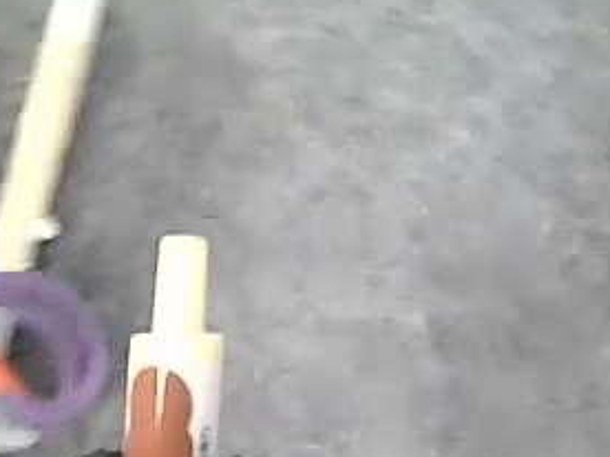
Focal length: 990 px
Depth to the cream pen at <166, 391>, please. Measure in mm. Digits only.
128

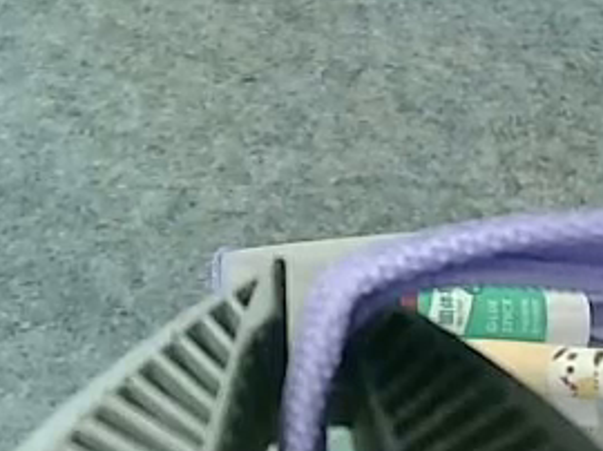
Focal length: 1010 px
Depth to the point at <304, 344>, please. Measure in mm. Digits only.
122

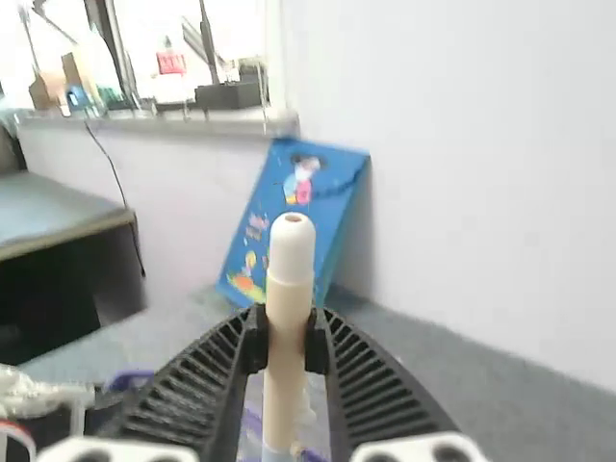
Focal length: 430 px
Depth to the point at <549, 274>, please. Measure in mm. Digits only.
474

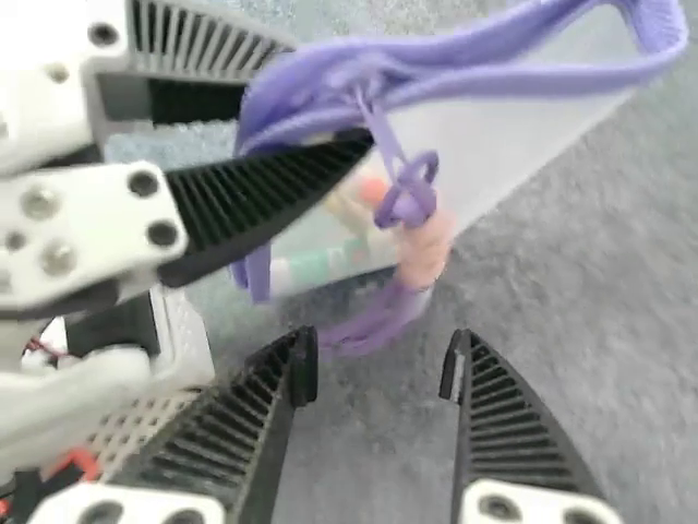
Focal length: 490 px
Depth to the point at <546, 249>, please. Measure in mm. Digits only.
338

